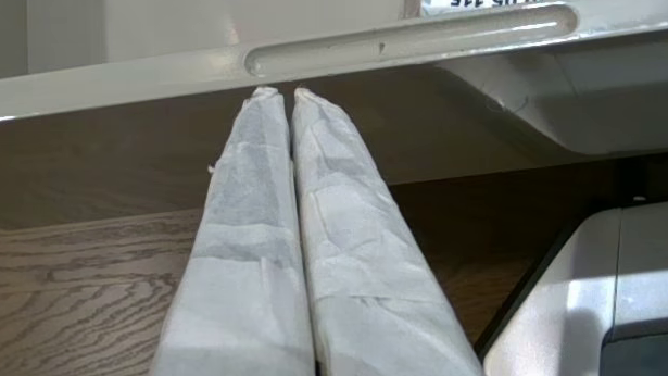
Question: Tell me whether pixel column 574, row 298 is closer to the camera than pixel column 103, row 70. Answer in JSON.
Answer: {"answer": false}

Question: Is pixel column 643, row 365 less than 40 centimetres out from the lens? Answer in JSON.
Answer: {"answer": false}

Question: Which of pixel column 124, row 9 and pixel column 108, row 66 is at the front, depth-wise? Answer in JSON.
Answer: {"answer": "pixel column 108, row 66"}

